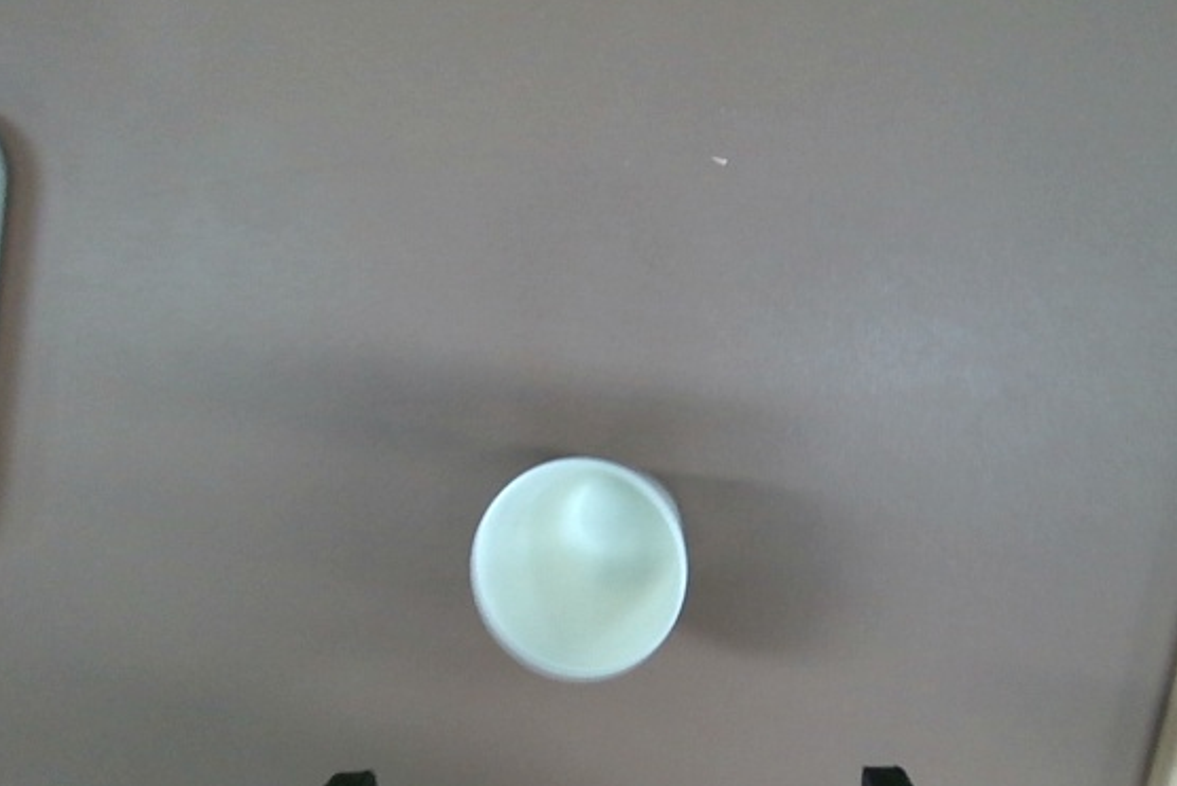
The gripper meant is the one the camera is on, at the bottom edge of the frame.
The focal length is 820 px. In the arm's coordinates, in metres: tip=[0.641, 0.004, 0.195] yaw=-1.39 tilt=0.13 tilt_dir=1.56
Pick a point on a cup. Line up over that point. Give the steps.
Cup: pixel (576, 547)
Where the gripper would land: (701, 575)
Offset right in the image ≈ -0.052 m
Offset up in the image ≈ 0.015 m
Image right, in the arm's axes = (cos(yaw), sin(yaw)) = (cos(-1.39), sin(-1.39)) = (0.180, -0.984)
Image up, in the arm's axes = (-sin(yaw), cos(yaw)) = (0.984, 0.180)
Move = offset right × image right + offset up × image up = -0.052 × (0.180, -0.984) + 0.015 × (0.984, 0.180) = (0.005, 0.054) m
New position = tip + move = (0.641, 0.004) + (0.005, 0.054) = (0.646, 0.058) m
Length of the move = √(0.005² + 0.054²) = 0.054 m
Lined up already (within 0.02 m)? 0.054 ≥ 0.02, so no
